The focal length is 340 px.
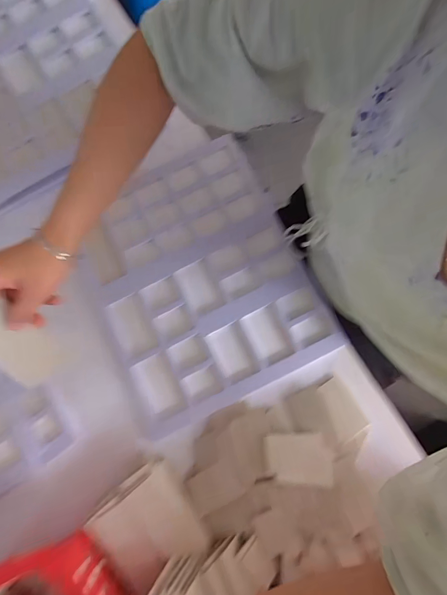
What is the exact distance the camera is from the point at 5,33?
59.9 centimetres

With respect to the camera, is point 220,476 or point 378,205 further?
point 220,476

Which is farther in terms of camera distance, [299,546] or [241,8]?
[299,546]

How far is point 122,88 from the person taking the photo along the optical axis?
31.8 cm

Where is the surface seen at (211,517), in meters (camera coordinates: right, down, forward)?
(-0.017, 0.321, 0.491)

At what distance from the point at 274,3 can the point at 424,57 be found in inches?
4.45

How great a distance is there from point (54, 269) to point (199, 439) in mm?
340

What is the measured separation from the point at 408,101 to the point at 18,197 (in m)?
0.592

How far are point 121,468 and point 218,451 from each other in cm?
16.2

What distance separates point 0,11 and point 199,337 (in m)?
0.683

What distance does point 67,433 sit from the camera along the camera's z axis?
539 mm

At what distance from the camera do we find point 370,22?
0.677ft

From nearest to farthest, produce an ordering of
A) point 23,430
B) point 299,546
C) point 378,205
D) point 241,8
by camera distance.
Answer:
point 241,8
point 378,205
point 299,546
point 23,430

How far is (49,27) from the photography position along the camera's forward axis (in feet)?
1.931

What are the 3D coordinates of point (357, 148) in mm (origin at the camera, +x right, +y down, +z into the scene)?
(112, -124, 280)

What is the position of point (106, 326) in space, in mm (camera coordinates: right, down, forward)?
(-192, 48, 553)

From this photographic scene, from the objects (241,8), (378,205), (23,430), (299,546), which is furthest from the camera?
(23,430)

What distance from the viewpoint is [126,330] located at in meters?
0.552

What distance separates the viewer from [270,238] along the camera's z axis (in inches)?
22.56

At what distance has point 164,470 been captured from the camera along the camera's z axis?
52.1 centimetres

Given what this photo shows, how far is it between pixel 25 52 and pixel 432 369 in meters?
0.772

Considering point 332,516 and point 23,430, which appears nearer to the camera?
point 332,516

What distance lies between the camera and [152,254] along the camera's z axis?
1.919ft
